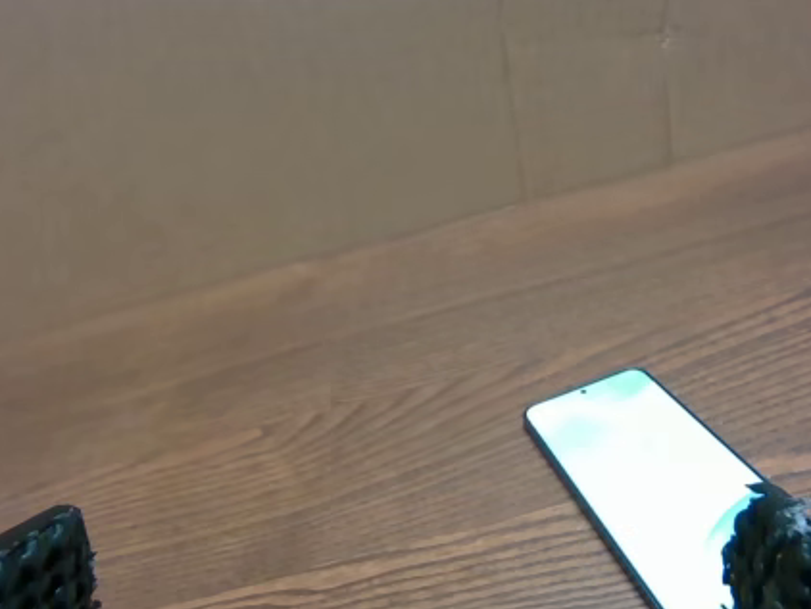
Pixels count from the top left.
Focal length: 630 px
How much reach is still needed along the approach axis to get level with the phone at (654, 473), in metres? 0.161 m
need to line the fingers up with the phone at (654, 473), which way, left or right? Right
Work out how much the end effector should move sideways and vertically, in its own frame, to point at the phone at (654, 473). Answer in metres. Right 0.123 m, down 0.123 m
